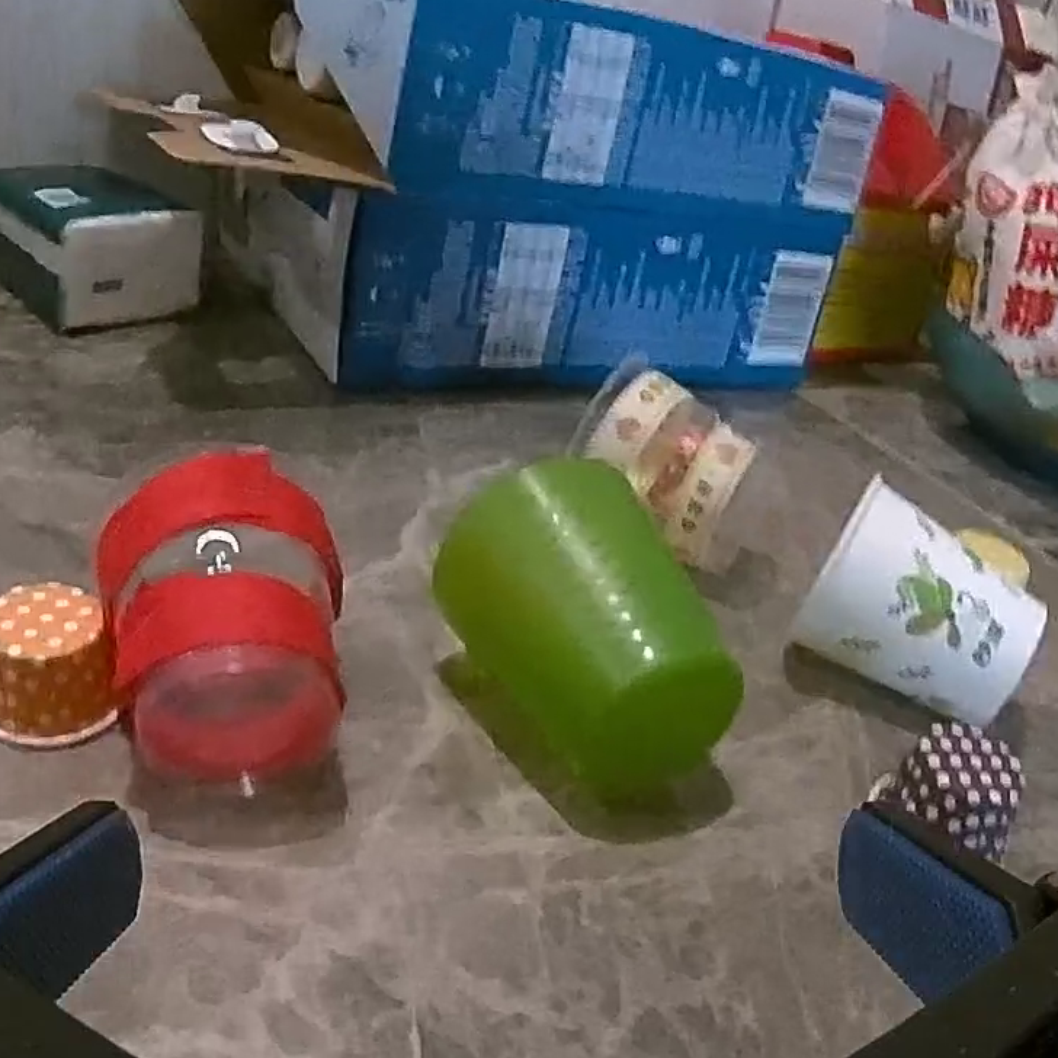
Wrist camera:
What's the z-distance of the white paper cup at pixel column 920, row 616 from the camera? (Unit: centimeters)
around 32.7cm
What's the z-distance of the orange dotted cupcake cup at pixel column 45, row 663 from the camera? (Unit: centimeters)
around 27.2cm
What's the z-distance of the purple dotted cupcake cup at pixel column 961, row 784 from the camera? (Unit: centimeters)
around 29.0cm
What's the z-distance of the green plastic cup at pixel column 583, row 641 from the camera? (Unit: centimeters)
around 28.7cm
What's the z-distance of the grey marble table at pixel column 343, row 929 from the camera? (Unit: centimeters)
around 24.9cm
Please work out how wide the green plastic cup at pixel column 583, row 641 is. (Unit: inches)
around 2.5in
